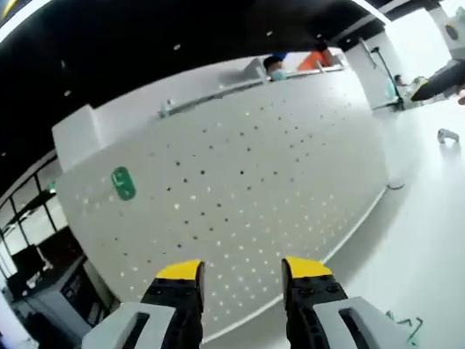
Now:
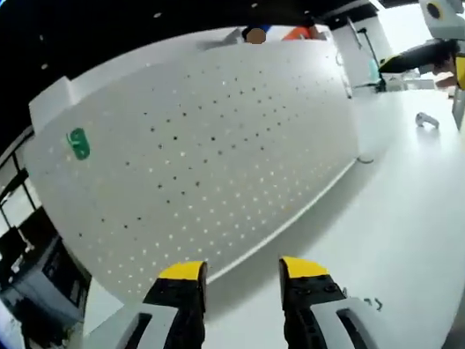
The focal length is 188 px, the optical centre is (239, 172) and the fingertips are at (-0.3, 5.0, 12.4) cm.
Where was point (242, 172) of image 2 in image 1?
[272, 206]
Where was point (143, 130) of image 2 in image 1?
[169, 165]
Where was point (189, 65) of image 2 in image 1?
[217, 103]
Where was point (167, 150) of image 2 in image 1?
[194, 185]
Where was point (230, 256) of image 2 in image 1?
[259, 293]
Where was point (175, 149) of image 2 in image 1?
[203, 184]
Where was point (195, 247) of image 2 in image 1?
[223, 284]
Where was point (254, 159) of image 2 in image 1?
[284, 192]
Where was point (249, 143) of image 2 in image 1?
[278, 175]
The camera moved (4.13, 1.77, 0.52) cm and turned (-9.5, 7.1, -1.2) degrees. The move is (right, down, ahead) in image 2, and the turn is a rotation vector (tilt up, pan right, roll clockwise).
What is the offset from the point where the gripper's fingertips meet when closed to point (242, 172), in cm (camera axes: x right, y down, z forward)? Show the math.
Match in image 1: (272, 206)
Lens distortion: too large to triangulate
Estimated depth ~ 30.8 cm
Right of the camera = (x - centre x) * depth / focal length = (242 - 239) * 30.8 / 188 = 0.5 cm
Down from the camera = (y - centre y) * depth / focal length = (172 - 172) * 30.8 / 188 = 0.0 cm
From the fingertips = (right, down, depth) - fingertips = (0.5, 0.0, 30.8) - (-0.3, 5.0, 12.4) = (0.8, -5.0, 18.4) cm
Between the fingers? no
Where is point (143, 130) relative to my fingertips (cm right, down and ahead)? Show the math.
Match in image 1: (169, 165)
Lens distortion: too large to triangulate
Estimated depth ~ 22.7 cm
Right of the camera ~ -13.0 cm
Down from the camera ~ -5.7 cm
From the fingertips = (right, down, depth) - fingertips = (-13.0, -5.7, 22.7) - (-0.3, 5.0, 12.4) = (-12.7, -10.7, 10.3) cm
Between the fingers? no
